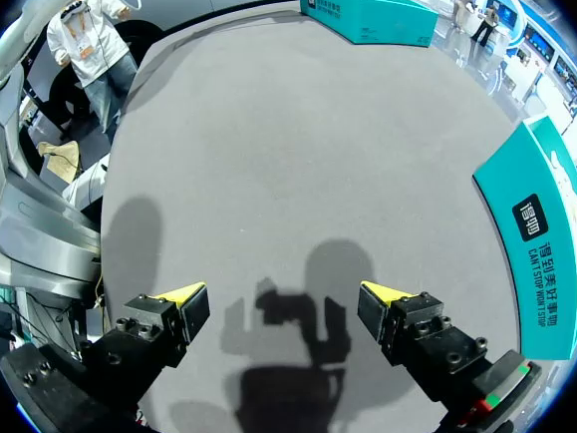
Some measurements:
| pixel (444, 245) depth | 21.2 centimeters. |
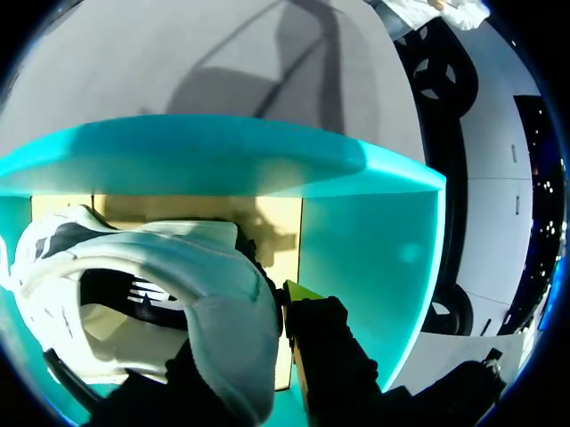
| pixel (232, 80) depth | 15.8 centimeters. |
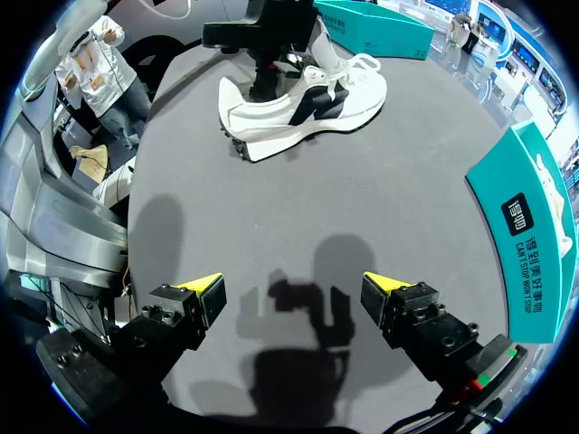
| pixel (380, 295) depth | 8.4 centimeters. |
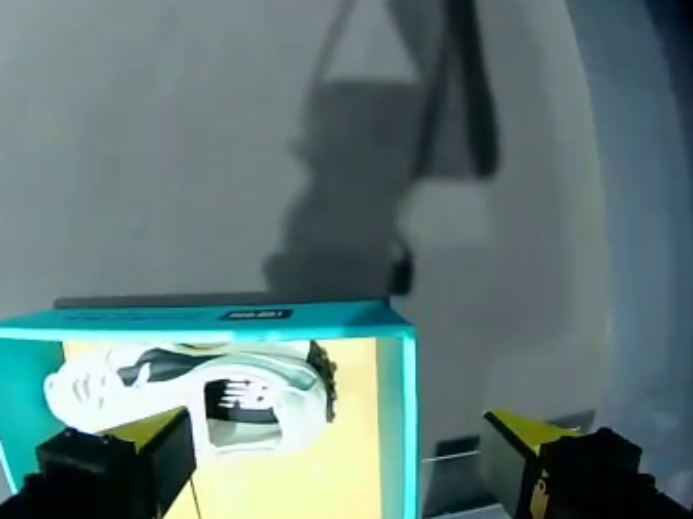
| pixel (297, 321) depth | 26.7 centimeters. |
